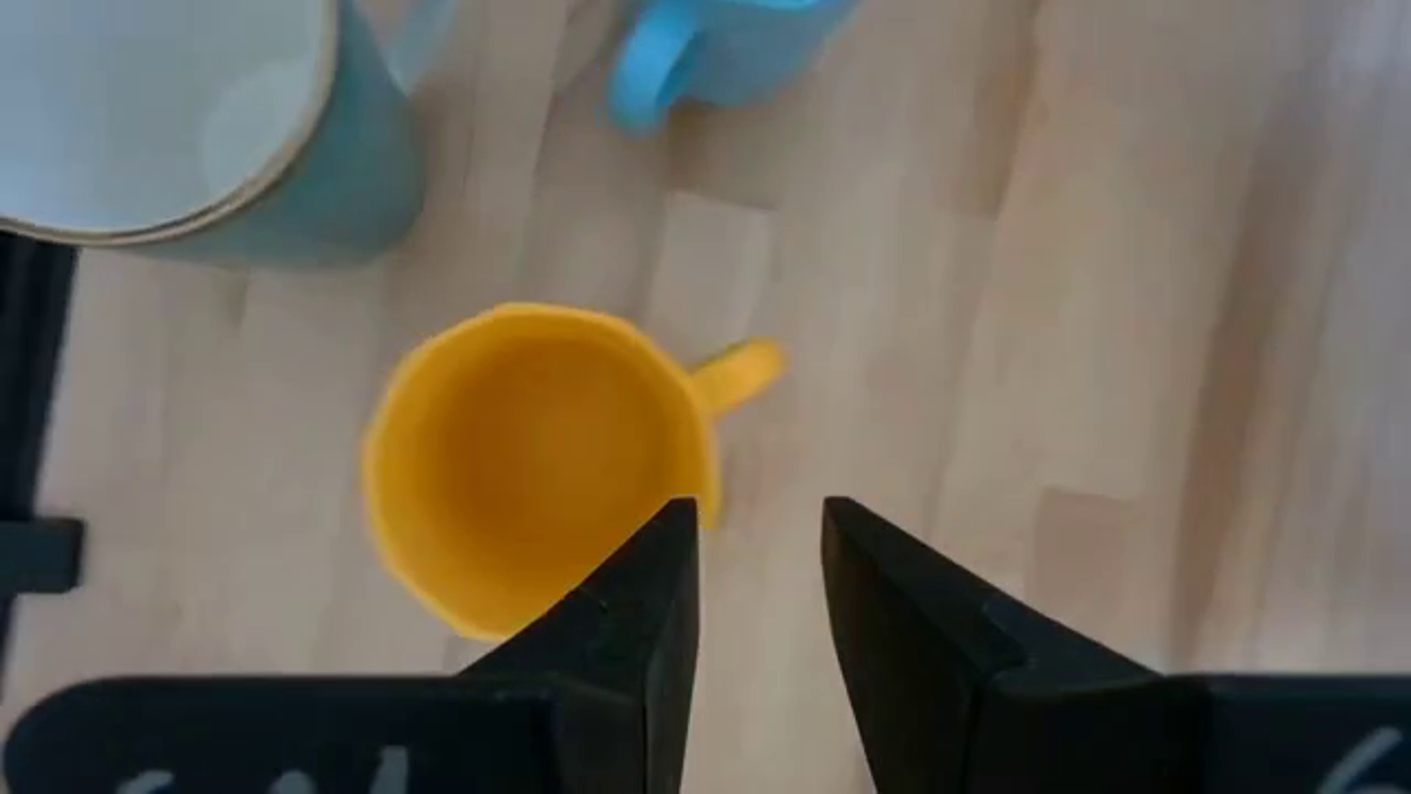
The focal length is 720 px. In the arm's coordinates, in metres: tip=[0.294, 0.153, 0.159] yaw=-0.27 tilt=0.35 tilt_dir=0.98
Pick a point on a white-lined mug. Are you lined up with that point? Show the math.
White-lined mug: at (201, 120)
Spot straight below the gripper: (706, 463)
Error right in the picture ~ -0.108 m
Error up in the picture ~ 0.075 m
Picture right, in the arm's axes = (cos(yaw), sin(yaw)) = (cos(-0.27), sin(-0.27)) = (0.964, -0.267)
Picture up, in the arm's axes = (-sin(yaw), cos(yaw)) = (0.267, 0.964)
Move = error right * picture right + error up * picture up = -0.108 * (0.964, -0.267) + 0.075 * (0.267, 0.964) = (-0.084, 0.101) m
Goal = tip + move = (0.294, 0.153) + (-0.084, 0.101) = (0.210, 0.254) m
Distance to move = sqrt((-0.084)**2 + 0.101**2) = 0.131 m
Lined up (within 0.02 m)? 0.131 >= 0.02, so no
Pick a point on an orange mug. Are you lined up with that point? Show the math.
Orange mug: at (532, 473)
Spot straight below the gripper: (706, 463)
Error right in the picture ~ -0.055 m
Error up in the picture ~ -0.013 m
Picture right, in the arm's axes = (cos(yaw), sin(yaw)) = (cos(-0.27), sin(-0.27)) = (0.964, -0.267)
Picture up, in the arm's axes = (-sin(yaw), cos(yaw)) = (0.267, 0.964)
Move = error right * picture right + error up * picture up = -0.055 * (0.964, -0.267) + (-0.013) * (0.267, 0.964) = (-0.056, 0.002) m
Goal = tip + move = (0.294, 0.153) + (-0.056, 0.002) = (0.238, 0.155) m
Distance to move = sqrt((-0.056)**2 + 0.002**2) = 0.056 m
Lined up (within 0.02 m)? 0.056 >= 0.02, so no
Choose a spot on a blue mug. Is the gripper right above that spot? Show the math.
Blue mug: at (717, 56)
Spot straight below the gripper: (706, 463)
Error right in the picture ~ 0.007 m
Error up in the picture ~ 0.121 m
Picture right, in the arm's axes = (cos(yaw), sin(yaw)) = (cos(-0.27), sin(-0.27)) = (0.964, -0.267)
Picture up, in the arm's axes = (-sin(yaw), cos(yaw)) = (0.267, 0.964)
Move = error right * picture right + error up * picture up = 0.007 * (0.964, -0.267) + 0.121 * (0.267, 0.964) = (0.039, 0.115) m
Goal = tip + move = (0.294, 0.153) + (0.039, 0.115) = (0.333, 0.268) m
Distance to move = sqrt(0.039**2 + 0.115**2) = 0.121 m
Lined up (within 0.02 m)? 0.121 >= 0.02, so no
